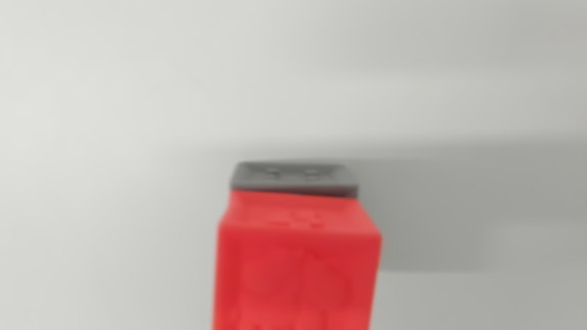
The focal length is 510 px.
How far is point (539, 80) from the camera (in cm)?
25.0
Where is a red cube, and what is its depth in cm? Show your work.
Pixel: (299, 254)
Endpoints: (216, 279), (373, 289)
Size in the image = sqrt((373 - 216)**2 + (289 - 279)**2) = 157 px
Actual size ~ 5.3 cm
Distance = focal length * actual size / size in the image = 510 * 5.3 / 157 = 17.2 cm
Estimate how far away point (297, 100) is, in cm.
25.4
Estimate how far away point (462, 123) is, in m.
0.256
